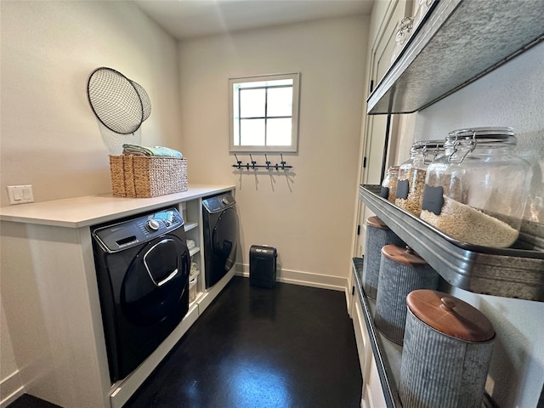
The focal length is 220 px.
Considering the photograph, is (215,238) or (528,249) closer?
(528,249)

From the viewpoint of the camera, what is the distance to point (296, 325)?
1922mm

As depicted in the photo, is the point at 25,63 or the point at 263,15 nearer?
the point at 25,63

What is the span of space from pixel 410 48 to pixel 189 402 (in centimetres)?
187

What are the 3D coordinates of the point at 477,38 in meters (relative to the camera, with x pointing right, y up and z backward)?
(0.40, 0.32, -0.43)

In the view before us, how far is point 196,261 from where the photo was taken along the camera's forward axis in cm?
200

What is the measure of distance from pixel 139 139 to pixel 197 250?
3.97 ft

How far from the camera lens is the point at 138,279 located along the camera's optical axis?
119 centimetres

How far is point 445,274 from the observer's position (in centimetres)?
32

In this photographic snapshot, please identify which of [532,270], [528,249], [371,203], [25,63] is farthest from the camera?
[25,63]

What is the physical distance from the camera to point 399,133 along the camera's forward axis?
1.14 metres

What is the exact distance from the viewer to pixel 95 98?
5.51 feet

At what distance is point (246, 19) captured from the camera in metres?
2.13

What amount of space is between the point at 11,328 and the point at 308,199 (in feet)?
7.70

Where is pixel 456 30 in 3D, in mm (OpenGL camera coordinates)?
(341, 322, -412)

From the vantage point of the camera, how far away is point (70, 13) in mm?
1493

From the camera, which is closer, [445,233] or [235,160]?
[445,233]

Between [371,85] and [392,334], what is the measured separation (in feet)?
6.09

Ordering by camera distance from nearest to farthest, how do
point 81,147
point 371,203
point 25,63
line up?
point 371,203 → point 25,63 → point 81,147

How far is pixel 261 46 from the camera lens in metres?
2.29

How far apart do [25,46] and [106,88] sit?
0.49 metres

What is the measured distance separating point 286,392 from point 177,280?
98 cm

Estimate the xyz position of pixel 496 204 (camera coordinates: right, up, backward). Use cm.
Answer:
(40, 0, -40)
